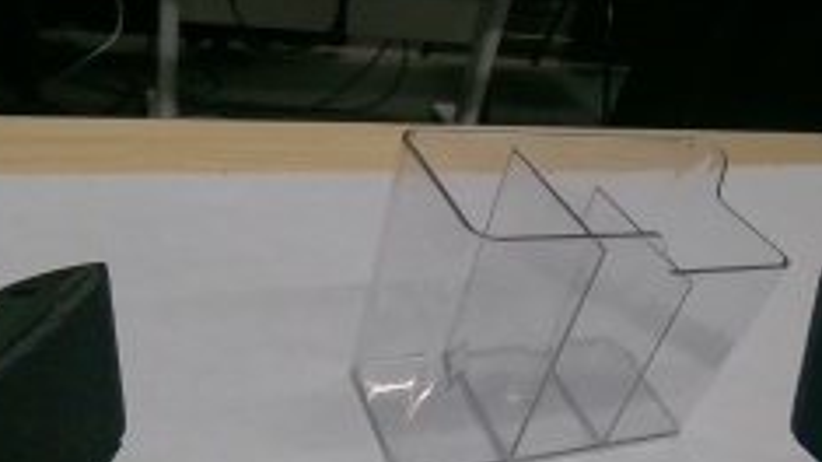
what depth is the holder seen at 575,274 at
Reply in plain English.
The depth at the holder seen at 575,274 is 230 mm.

Tell me the width of the holder seen at 575,274 in the real world. Reply in plain English.
The width across the holder seen at 575,274 works out to 137 mm.

